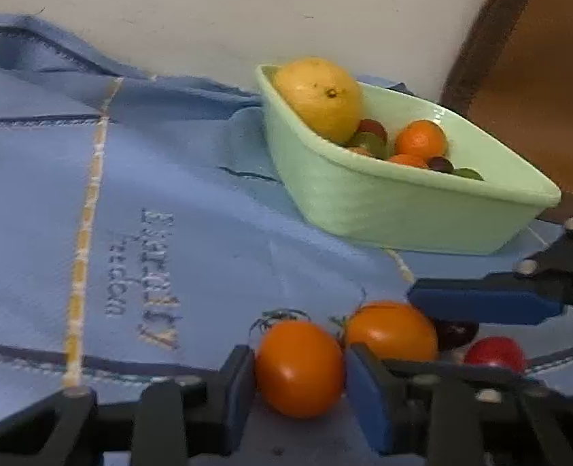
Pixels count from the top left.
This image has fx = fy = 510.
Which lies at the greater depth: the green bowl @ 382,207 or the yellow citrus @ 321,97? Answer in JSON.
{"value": "yellow citrus"}

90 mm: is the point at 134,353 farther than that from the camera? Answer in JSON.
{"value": true}

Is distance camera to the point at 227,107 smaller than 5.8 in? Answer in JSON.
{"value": false}

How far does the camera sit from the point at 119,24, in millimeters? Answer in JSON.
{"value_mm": 331}

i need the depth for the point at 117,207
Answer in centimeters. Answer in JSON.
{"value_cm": 22.6}

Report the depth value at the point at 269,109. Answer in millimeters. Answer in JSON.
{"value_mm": 293}

